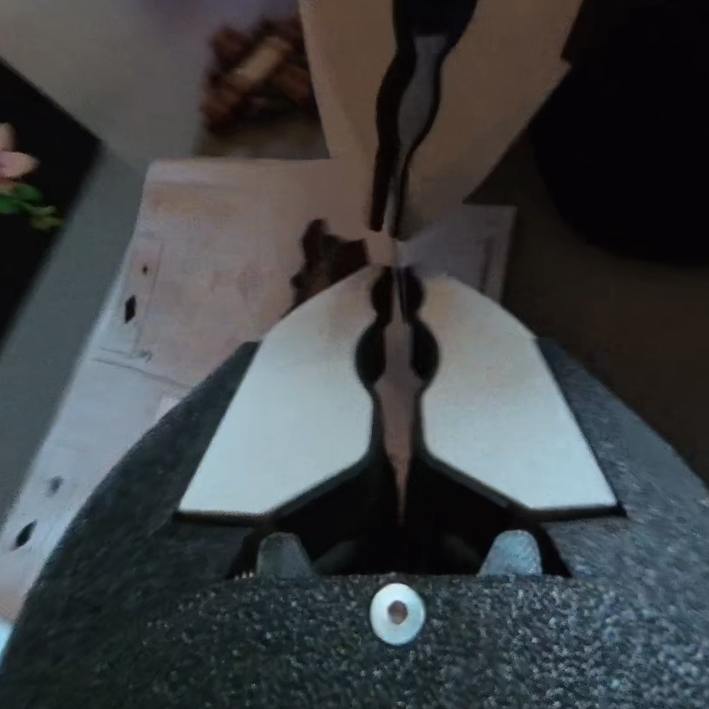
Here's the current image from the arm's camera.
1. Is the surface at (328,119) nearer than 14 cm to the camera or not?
Yes.
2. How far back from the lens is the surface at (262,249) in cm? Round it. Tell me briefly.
Maybe 21 cm.
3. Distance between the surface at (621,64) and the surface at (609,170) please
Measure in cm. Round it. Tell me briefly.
Somewhere around 5 cm.
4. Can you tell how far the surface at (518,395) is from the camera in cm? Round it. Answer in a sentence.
The depth is 8 cm.
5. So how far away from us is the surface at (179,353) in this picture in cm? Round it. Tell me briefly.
Estimated at 21 cm.
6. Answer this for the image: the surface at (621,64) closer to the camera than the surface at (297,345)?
No.
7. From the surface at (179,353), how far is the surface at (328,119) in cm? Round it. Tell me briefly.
13 cm or so.
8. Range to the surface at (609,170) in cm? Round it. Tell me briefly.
Maybe 15 cm.
